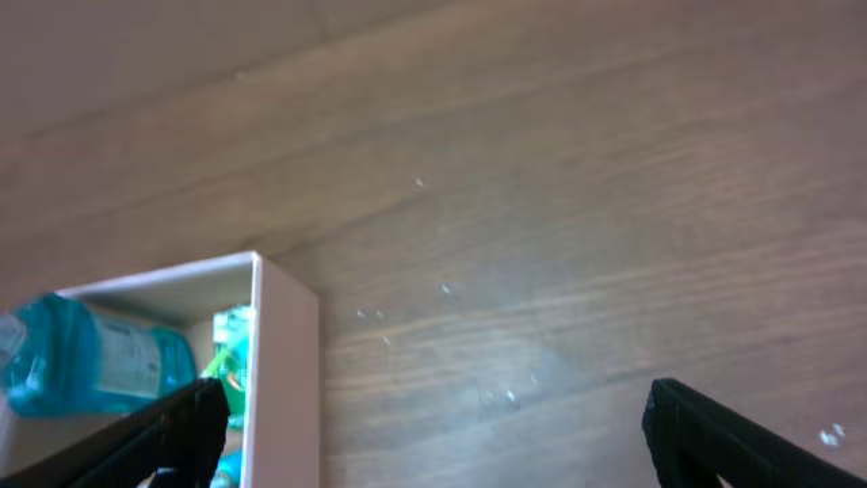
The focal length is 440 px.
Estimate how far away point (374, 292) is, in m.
0.382
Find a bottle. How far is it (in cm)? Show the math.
Pixel: (86, 363)
Endpoints: (98, 313), (98, 412)
Apparent size = 412 - 313 = 99 px
True size: about 6.6 cm
Distance from the camera = focal length * true size / apparent size = 440 * 6.6 / 99 = 29.3 cm
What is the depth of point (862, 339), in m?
0.291
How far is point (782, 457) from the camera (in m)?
0.060
